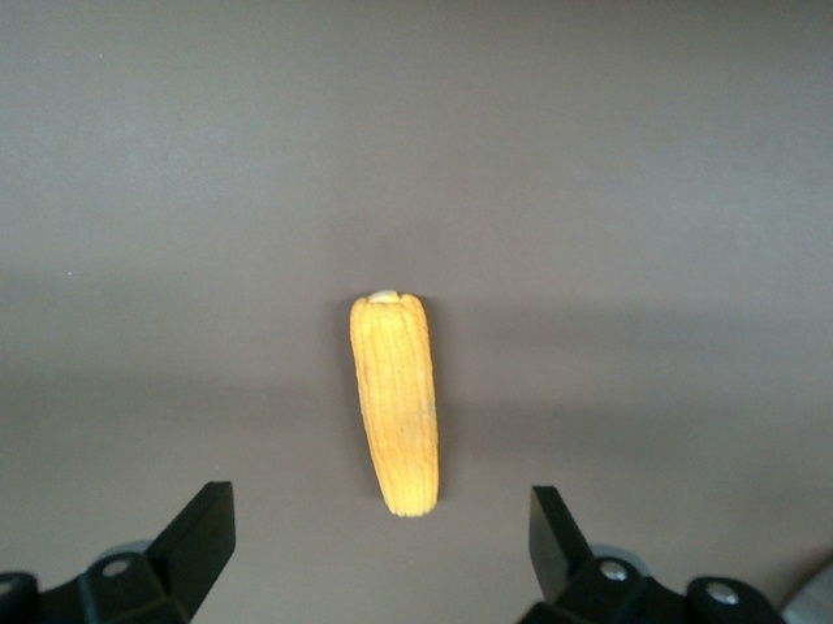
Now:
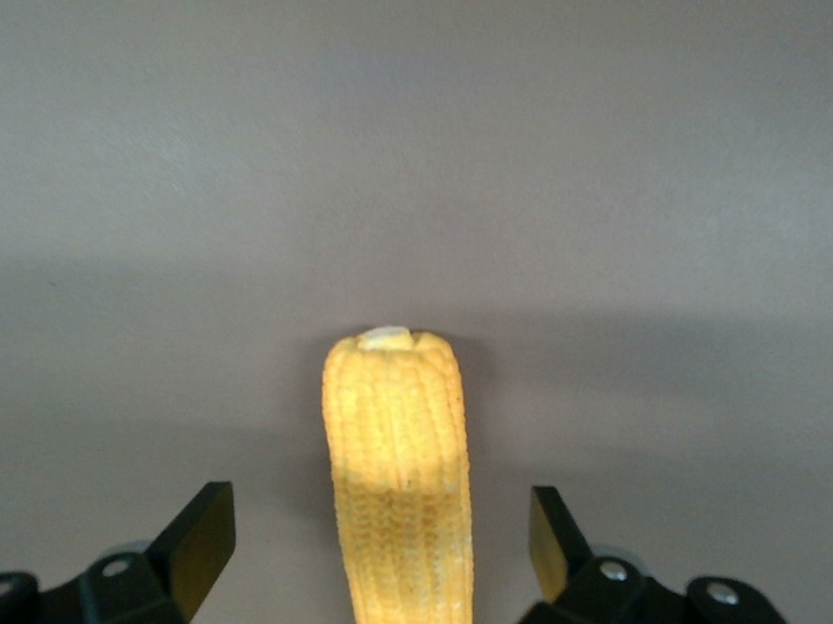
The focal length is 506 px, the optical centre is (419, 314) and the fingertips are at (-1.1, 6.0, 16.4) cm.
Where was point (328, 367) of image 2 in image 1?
[353, 312]
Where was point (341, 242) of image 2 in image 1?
[356, 243]
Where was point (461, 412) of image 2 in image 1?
[427, 338]
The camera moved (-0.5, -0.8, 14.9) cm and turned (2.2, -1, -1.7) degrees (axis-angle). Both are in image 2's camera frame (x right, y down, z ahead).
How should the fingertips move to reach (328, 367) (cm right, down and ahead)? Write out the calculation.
Same point in image 1: (353, 312)
Lens distortion: small
With the camera's turn undone = (353, 312) rotated by (-2.2, 1, 1.7) degrees = (362, 330)
Disparity in y = 330 - 367 = -37 px
Pixels from centre = 330 - 314 = 16 px
Depth = (focal length * move down - pixels from centre * move ahead) / disparity = (506 * (-0.8) - 16 * 14.9) / (-37) = (-404.8 - 238.4) / (-37) = -643.2 / (-37) = 17.4 cm
Right of the camera = (x - centre x) * depth / focal length = (328 - 419) * 17.4 / 506 = -3.1 cm
Down from the camera = (y - centre y) * depth / focal length = (367 - 314) * 17.4 / 506 = 1.8 cm
From the fingertips = (right, down, depth) - fingertips = (-3.1, 1.8, 17.4) - (-1.1, 6.0, 16.4) = (-2.0, -4.2, 1.0) cm
Between the fingers? no
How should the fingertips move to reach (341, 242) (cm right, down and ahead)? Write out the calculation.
Same point in image 1: (356, 243)
Lens distortion: small
With the camera's turn undone = (356, 243) rotated by (-2.2, 1, 1.7) degrees = (367, 261)
Disparity in x = 367 - 341 = 26 px
Pixels from centre = 367 - 419 = -52 px
Depth = (focal length * move right - pixels from centre * move ahead) / disparity = (506 * (-0.5) - (-52) * 14.9) / 26 = (-253 - (-774.8)) / 26 = 521.8 / 26 = 20.1 cm
Right of the camera = (x - centre x) * depth / focal length = (341 - 419) * 20.1 / 506 = -3.1 cm
Down from the camera = (y - centre y) * depth / focal length = (242 - 314) * 20.1 / 506 = -2.9 cm
From the fingertips = (right, down, depth) - fingertips = (-3.1, -2.9, 20.1) - (-1.1, 6.0, 16.4) = (-2.0, -8.9, 3.7) cm
Between the fingers? no
